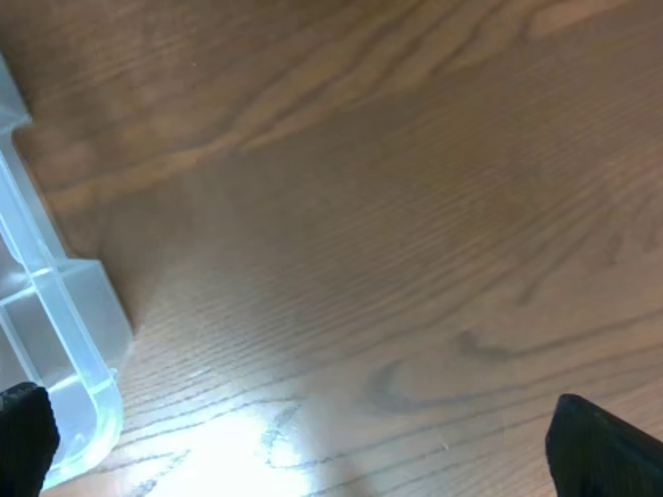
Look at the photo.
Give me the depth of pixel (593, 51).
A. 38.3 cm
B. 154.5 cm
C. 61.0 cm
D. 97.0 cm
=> A
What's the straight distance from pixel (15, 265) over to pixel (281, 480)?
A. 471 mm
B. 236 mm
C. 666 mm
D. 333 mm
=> B
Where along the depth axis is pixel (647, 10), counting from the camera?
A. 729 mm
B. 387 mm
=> B
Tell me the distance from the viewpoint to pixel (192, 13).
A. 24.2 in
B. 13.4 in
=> B
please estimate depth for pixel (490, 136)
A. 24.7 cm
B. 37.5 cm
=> B
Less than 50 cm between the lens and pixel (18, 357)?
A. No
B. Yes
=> B
